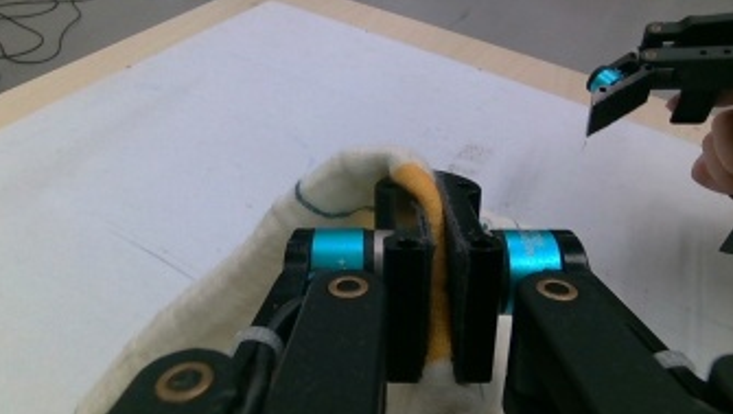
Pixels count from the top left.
Question: At what distance from the camera does the point at <305, 95> appear? No need to be exact.
Answer: 404 mm

Question: Between the point at <611, 12> and the point at <274, 342>, what's closest to the camera?
Answer: the point at <274, 342>

Question: Which is closer to where the photo was taken from, the point at <642, 12> or the point at <141, 42>?
Answer: the point at <141, 42>

Question: How far away from the viewer does the point at <187, 215> sit? No need to be exact.
Answer: 296 mm

